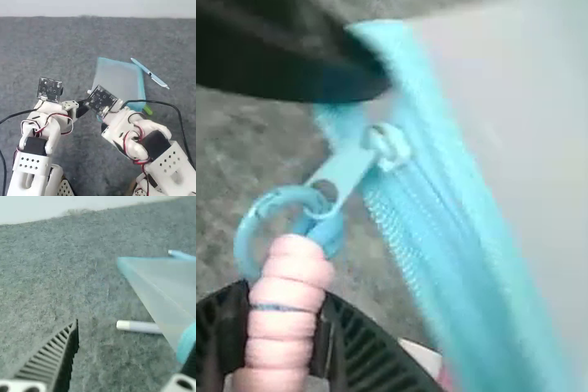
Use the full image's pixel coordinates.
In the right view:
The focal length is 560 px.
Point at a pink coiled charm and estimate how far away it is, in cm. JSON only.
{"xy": [277, 325], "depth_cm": 12.4}
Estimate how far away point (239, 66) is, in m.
0.116
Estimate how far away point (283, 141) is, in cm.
24.5
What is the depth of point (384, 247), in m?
0.245
